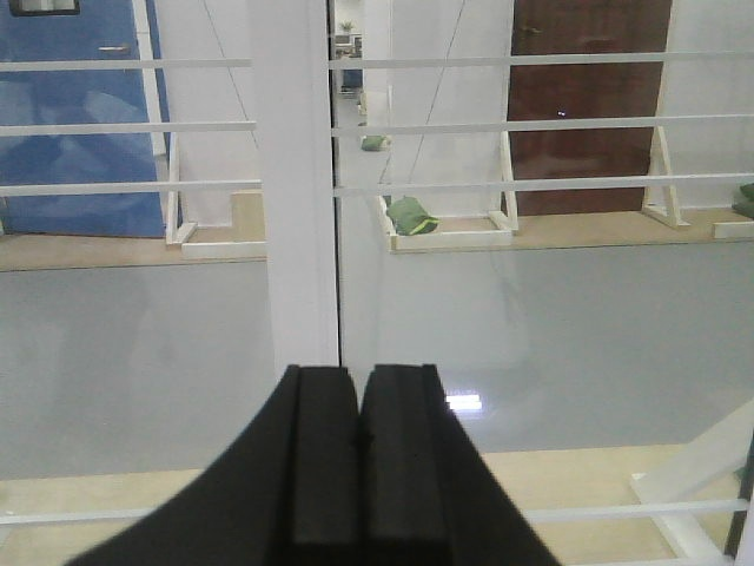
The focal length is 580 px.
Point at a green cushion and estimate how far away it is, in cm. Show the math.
Position in the image: (409, 217)
Edge pixels: (397, 232), (421, 207)
Span in pixels = sqrt((421 - 397)**2 + (232 - 207)**2) = 35 px
Real span ~ 3.7 cm
Depth = focal length * real span / span in pixels = 580 * 3.7 / 35 = 61.3 cm
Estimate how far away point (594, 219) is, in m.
0.62
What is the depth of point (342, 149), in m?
0.56
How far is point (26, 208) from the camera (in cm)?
61.9
